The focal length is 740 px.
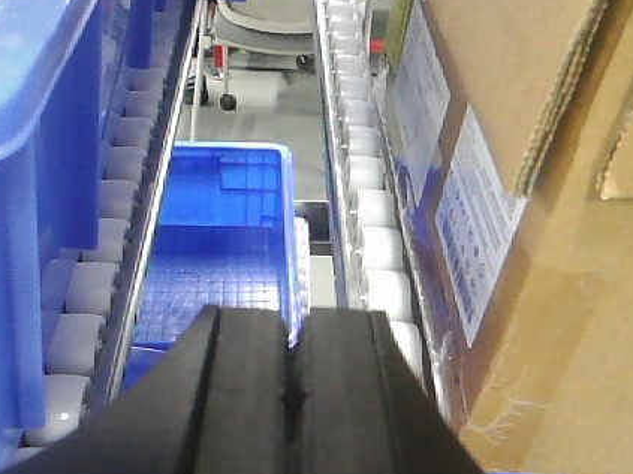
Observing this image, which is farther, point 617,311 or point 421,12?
point 421,12

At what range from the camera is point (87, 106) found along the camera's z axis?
0.957ft

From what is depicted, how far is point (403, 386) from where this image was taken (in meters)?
0.096

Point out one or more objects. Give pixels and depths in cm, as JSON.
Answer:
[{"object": "white roller track", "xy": [356, 174], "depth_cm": 46.7}]

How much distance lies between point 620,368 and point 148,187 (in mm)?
317

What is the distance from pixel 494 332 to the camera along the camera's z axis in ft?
0.861

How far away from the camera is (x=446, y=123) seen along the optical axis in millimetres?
337

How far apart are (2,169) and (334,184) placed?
0.293 metres

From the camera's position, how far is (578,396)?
271mm

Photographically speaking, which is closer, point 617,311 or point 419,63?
point 617,311

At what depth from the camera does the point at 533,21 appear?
8.88 inches

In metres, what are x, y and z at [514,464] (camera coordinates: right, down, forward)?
(0.076, 0.087, 0.295)

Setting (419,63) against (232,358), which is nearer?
(232,358)

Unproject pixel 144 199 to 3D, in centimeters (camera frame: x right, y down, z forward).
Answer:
(-10.9, -2.4, 46.3)

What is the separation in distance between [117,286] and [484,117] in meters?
0.213

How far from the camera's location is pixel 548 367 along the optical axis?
0.261 metres

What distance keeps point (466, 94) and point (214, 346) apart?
22.4cm

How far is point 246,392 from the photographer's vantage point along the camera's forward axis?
0.095 metres
